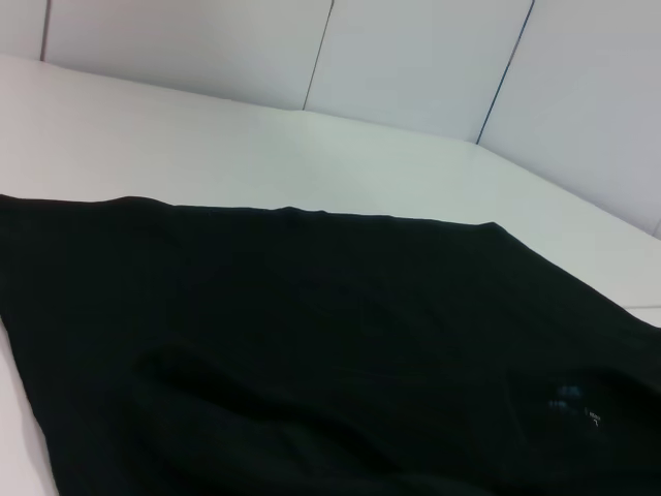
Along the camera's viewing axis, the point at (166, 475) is 23.5cm out.
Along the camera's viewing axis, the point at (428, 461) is 29.1cm out.
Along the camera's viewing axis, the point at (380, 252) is 51.8cm out.
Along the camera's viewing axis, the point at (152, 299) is 35.7cm out.
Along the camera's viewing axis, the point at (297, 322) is 37.7cm out.
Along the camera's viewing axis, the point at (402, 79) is 101.9cm out.
